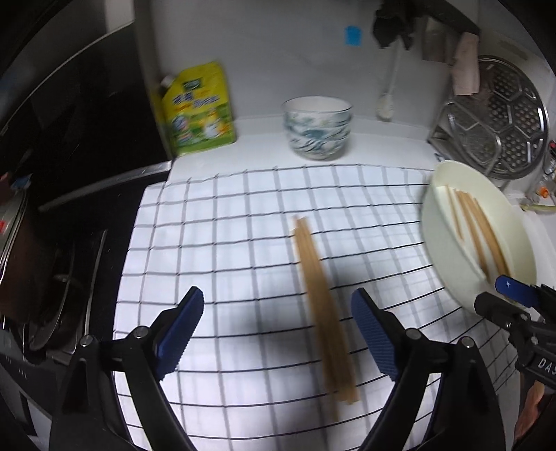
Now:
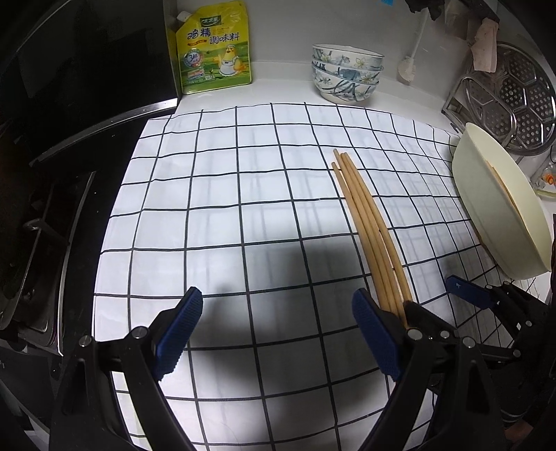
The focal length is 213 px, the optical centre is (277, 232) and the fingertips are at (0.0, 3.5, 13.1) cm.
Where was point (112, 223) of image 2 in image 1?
[123, 281]
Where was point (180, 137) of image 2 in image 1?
[171, 208]
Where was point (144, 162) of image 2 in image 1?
[144, 230]
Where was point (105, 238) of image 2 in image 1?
[119, 291]
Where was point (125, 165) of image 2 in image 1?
[130, 230]
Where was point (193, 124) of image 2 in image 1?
[182, 194]
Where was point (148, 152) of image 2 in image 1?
[147, 221]
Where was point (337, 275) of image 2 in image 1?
[281, 327]
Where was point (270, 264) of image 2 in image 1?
[233, 317]
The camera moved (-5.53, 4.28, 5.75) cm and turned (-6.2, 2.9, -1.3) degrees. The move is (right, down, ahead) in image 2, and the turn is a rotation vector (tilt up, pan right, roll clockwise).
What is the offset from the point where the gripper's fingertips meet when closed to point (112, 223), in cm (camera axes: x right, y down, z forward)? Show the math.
In image 1: (123, 281)
Lens distortion: too large to triangulate
Depth ≈ 15.7 cm
Right of the camera ≈ -15.7 cm
Down from the camera ≈ -0.8 cm
From the fingertips = (right, down, depth) - fingertips = (-15.7, -0.8, 15.7) - (0.0, 3.5, 13.1) = (-15.7, -4.3, 2.6) cm
Between the fingers? no
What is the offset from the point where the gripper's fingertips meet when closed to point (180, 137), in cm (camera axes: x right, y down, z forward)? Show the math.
In image 1: (171, 208)
Lens distortion: too large to triangulate
Depth ≈ 21.8 cm
Right of the camera ≈ -11.7 cm
Down from the camera ≈ -11.4 cm
From the fingertips = (right, down, depth) - fingertips = (-11.7, -11.4, 21.8) - (0.0, 3.5, 13.1) = (-11.7, -14.9, 8.7) cm
Between the fingers? no
